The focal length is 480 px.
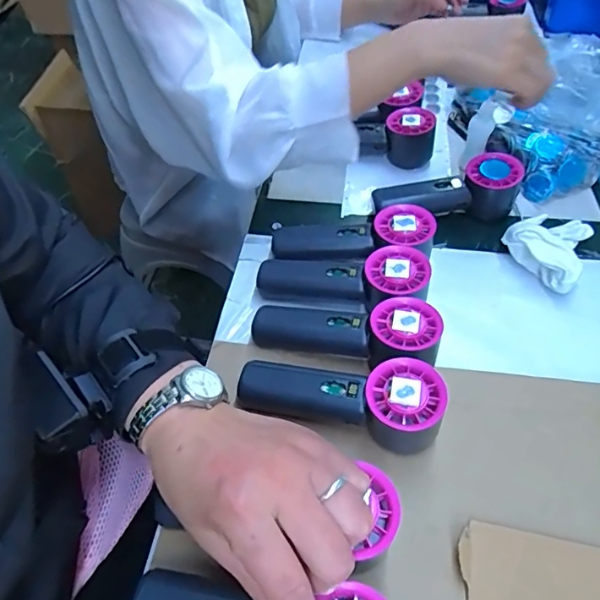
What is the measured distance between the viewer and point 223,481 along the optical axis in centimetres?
24.1

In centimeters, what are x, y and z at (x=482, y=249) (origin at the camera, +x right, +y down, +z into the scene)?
(19.4, -5.4, 51.0)

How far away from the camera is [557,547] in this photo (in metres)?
0.333

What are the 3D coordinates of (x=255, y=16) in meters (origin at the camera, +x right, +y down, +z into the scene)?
(-0.062, -0.397, 0.663)

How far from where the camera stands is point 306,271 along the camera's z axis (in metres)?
0.452

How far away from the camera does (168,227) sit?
817 millimetres

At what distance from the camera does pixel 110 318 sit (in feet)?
1.066

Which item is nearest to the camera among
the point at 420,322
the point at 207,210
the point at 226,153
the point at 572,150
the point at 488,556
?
the point at 488,556

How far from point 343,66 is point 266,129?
0.085 metres

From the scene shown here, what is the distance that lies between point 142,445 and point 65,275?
0.453 ft

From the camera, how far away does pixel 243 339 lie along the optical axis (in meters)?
0.441

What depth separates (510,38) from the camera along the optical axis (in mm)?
387

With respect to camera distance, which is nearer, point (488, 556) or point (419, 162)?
point (488, 556)

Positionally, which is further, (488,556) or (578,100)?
(578,100)

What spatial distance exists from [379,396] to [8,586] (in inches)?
9.36

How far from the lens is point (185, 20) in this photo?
45.0 centimetres

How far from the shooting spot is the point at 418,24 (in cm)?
41.5

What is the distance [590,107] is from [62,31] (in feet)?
5.912

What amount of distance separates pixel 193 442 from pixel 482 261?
36.3cm

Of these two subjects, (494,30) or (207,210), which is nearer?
(494,30)

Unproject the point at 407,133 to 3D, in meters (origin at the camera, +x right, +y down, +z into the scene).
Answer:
(0.125, -0.194, 0.556)

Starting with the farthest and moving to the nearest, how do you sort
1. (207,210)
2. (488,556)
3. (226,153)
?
(207,210)
(226,153)
(488,556)

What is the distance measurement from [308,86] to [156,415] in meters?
0.305
